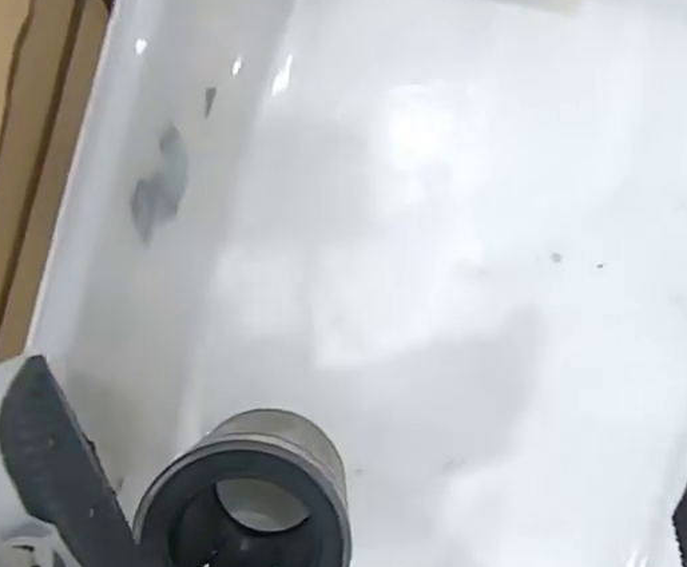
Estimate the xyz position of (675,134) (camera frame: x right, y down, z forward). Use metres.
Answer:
(0.118, -0.053, 0.229)

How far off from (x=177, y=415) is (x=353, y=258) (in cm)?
7.8

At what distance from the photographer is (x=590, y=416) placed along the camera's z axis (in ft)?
0.719

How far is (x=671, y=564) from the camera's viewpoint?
214mm

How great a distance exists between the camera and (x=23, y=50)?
16.1cm

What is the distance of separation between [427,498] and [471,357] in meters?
0.051

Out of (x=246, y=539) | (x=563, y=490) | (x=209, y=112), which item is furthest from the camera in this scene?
(x=563, y=490)

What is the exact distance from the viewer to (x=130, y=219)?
146 mm

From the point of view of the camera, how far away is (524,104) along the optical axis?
228 mm

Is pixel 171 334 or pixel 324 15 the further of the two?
pixel 324 15

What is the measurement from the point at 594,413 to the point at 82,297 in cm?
17.2

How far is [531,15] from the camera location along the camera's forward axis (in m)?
0.231

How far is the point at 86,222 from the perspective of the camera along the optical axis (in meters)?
0.129

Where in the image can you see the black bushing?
(243,528)

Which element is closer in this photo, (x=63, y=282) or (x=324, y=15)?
(x=63, y=282)

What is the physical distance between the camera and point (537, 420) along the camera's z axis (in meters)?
0.218

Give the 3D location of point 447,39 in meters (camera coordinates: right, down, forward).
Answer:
(0.036, -0.082, 0.229)

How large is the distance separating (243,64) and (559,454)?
166mm
